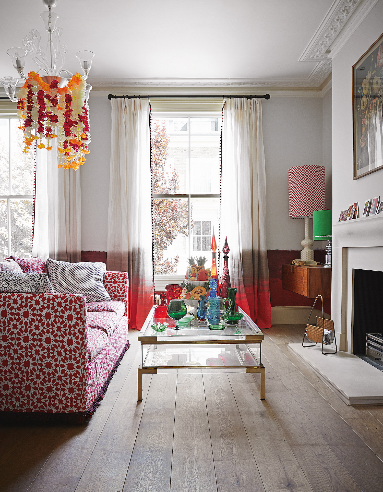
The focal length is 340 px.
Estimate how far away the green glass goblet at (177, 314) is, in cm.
239.8
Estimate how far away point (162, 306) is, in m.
2.66
